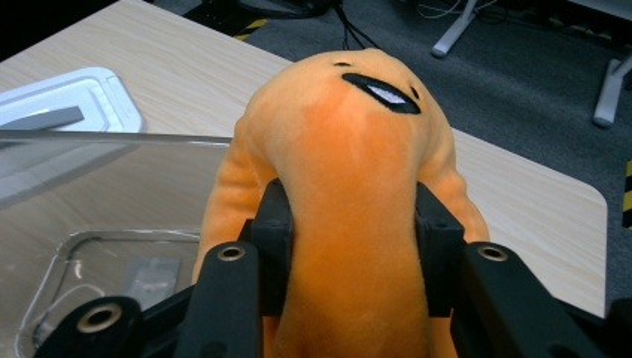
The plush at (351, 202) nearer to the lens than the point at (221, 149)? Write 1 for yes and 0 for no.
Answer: 1
